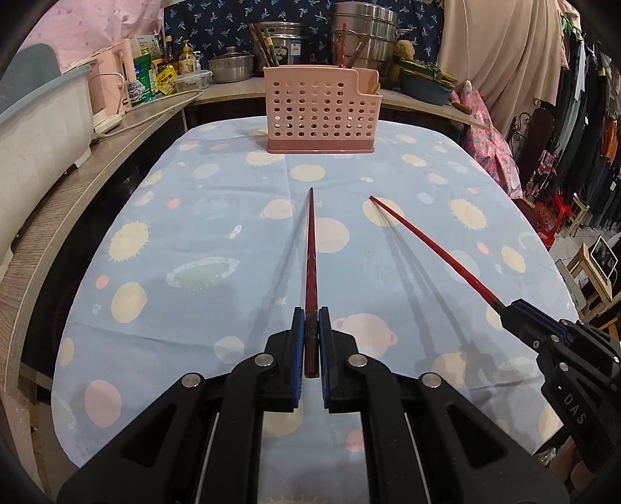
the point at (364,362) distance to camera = 7 centimeters.
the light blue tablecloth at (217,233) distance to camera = 24 centimeters.
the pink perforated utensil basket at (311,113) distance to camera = 32 centimeters.
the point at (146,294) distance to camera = 19 centimeters.
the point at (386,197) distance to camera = 30 centimeters.
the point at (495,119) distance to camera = 94 centimeters.
